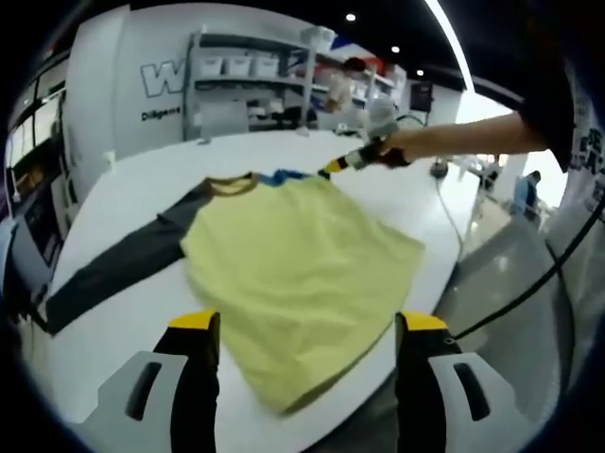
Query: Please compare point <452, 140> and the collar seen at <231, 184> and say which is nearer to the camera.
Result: point <452, 140>
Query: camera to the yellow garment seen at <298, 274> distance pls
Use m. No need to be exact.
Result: 0.26 m
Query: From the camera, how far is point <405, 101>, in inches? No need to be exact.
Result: 155 in
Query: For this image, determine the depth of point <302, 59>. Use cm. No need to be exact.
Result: 231 cm
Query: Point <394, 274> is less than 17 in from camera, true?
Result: yes
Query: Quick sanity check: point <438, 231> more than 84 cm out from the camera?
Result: no
